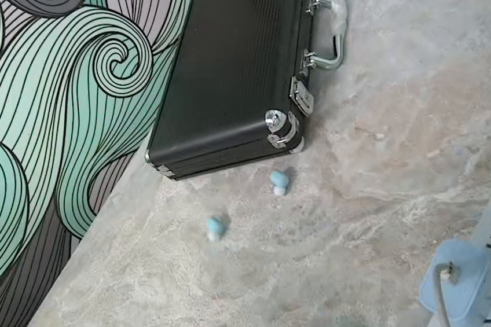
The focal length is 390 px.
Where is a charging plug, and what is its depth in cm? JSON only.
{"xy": [476, 274], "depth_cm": 23.0}
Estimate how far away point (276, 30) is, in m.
0.459
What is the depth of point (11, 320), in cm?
66.4
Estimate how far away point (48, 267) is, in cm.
67.7
